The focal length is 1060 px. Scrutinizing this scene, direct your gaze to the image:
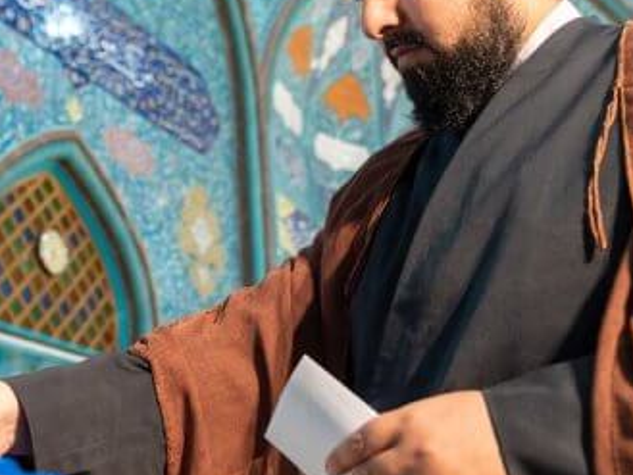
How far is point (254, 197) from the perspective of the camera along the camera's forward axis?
4899 mm

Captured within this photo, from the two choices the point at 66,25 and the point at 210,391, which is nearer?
the point at 210,391

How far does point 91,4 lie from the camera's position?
13.6 ft

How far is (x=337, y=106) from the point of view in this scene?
587 cm

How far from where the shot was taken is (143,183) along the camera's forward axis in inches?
168

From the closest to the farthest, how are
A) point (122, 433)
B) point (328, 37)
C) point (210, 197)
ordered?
point (122, 433)
point (210, 197)
point (328, 37)

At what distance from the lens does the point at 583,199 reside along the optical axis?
0.97 m

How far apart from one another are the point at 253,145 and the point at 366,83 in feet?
4.50

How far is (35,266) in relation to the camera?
3.74 m

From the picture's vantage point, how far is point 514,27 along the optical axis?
1.20 m

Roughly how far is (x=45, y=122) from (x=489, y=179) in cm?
293

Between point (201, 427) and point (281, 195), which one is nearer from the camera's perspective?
point (201, 427)

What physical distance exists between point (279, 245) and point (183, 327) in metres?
3.91

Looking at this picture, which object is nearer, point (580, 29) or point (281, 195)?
point (580, 29)

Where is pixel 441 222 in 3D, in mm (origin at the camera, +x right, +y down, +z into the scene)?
(118, -16, 1045)

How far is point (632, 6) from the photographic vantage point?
712 centimetres

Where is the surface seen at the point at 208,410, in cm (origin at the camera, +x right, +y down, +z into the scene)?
(-11, 18, 110)

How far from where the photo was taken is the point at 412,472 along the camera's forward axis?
76 centimetres

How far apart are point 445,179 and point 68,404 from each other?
42 centimetres

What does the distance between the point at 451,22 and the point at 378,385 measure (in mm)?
407

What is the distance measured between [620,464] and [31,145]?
3103 mm

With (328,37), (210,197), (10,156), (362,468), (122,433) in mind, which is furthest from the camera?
(328,37)

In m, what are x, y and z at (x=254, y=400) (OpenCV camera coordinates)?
(-0.07, 0.17, 1.15)
